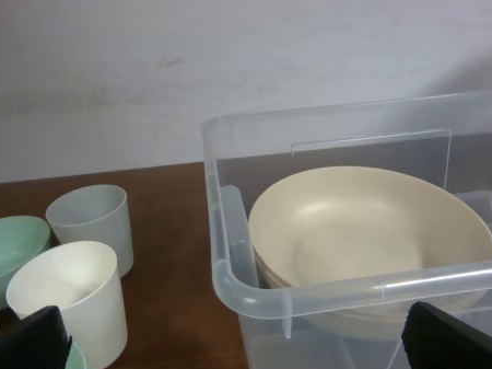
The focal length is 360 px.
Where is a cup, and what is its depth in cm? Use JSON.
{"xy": [89, 223], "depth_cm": 32.0}
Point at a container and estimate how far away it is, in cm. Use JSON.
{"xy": [470, 140], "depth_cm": 42.0}
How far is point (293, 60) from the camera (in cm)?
55.5
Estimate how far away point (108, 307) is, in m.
0.26
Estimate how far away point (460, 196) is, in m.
0.45
